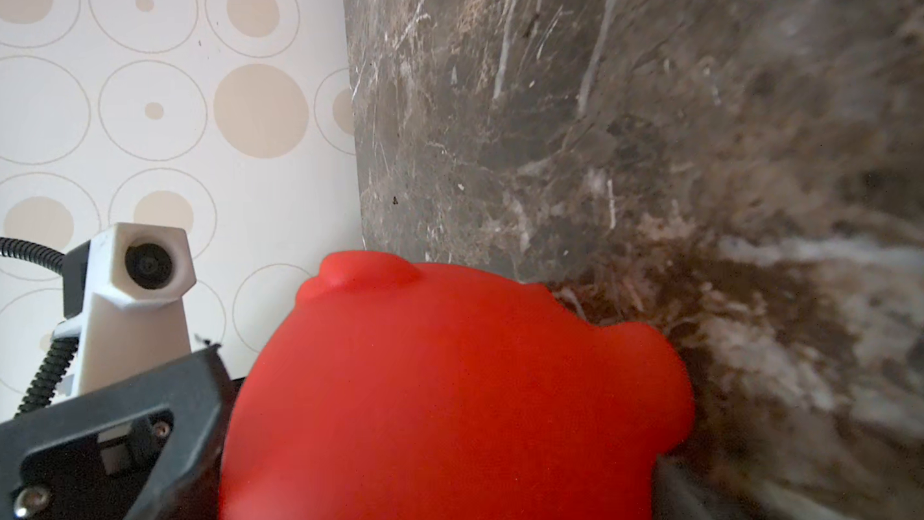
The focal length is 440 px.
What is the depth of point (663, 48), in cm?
10.0
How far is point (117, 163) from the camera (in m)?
0.473
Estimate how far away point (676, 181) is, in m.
0.099
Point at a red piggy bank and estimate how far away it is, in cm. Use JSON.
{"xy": [449, 435], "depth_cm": 7.9}
